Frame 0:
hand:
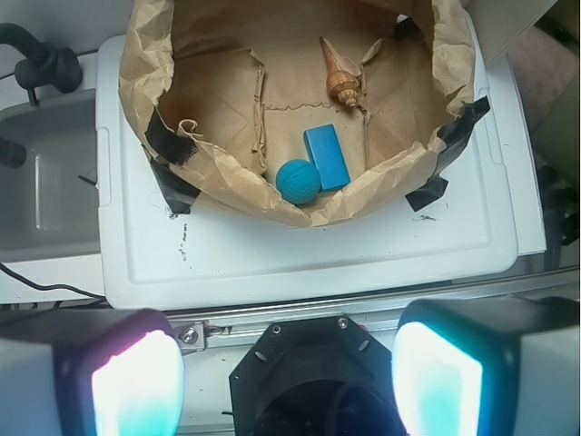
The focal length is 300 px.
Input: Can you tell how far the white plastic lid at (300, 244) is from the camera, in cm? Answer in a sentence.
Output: The scene depth at the white plastic lid at (300, 244) is 28.8 centimetres.
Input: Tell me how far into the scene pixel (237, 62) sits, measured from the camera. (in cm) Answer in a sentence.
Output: Pixel (237, 62) has a depth from the camera of 30.0 centimetres.
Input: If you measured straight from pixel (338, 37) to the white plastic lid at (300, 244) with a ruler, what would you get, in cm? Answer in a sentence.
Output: The straight-line distance between pixel (338, 37) and the white plastic lid at (300, 244) is 21.6 centimetres.
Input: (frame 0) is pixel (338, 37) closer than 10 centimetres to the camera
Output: no
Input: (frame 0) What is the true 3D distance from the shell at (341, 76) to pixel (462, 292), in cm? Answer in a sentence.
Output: The actual distance between the shell at (341, 76) and pixel (462, 292) is close to 23.5 centimetres.
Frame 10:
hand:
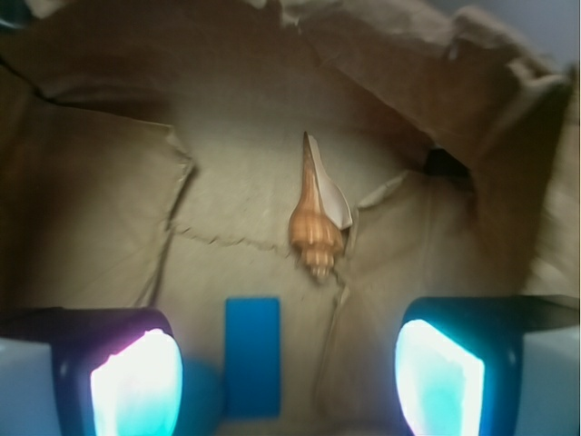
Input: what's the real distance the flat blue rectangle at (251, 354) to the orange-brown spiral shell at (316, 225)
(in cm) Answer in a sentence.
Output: The Euclidean distance from the flat blue rectangle at (251, 354) to the orange-brown spiral shell at (316, 225) measures 7.6 centimetres.
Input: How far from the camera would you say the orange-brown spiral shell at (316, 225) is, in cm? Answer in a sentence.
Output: The orange-brown spiral shell at (316, 225) lies at roughly 15.3 centimetres from the camera.
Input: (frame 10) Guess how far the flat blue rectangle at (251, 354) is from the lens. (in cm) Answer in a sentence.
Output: From where the picture was taken, the flat blue rectangle at (251, 354) is about 15.6 centimetres away.
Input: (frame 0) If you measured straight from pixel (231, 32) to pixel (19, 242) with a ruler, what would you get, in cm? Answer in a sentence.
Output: The distance from pixel (231, 32) to pixel (19, 242) is 36.8 centimetres.
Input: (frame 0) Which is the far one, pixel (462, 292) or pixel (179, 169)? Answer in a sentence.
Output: Between pixel (462, 292) and pixel (179, 169), the more distant from the lens is pixel (462, 292).
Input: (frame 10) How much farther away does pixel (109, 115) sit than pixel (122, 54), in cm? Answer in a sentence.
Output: With pixel (122, 54) set to zero depth, pixel (109, 115) sits at 2.7 centimetres.
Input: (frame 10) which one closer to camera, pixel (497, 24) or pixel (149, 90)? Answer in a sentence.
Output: Out of pixel (497, 24) and pixel (149, 90), closest to the camera is pixel (497, 24).
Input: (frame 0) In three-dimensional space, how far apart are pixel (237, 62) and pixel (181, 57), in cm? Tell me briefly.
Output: Straight-line distance, pixel (237, 62) to pixel (181, 57): 6.0 centimetres.
